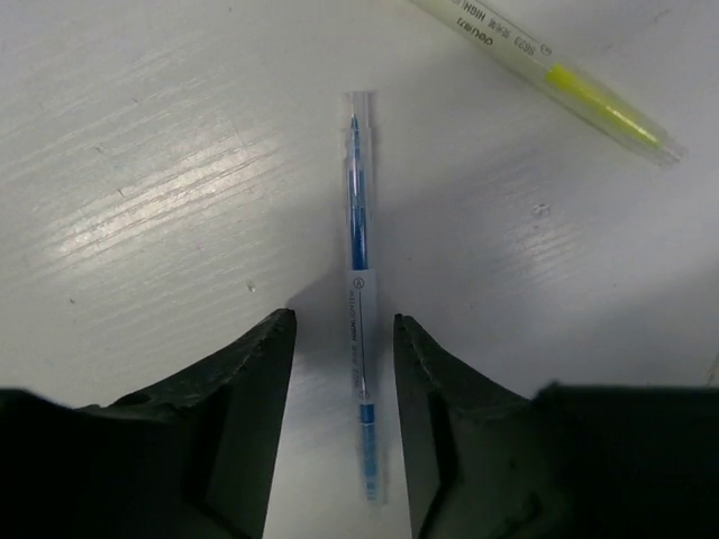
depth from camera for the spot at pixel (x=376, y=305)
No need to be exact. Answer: approx. 15 cm
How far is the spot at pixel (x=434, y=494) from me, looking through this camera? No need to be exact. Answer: approx. 6 cm
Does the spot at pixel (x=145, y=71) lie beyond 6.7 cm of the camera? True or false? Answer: true
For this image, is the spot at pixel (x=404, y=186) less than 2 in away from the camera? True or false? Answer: false
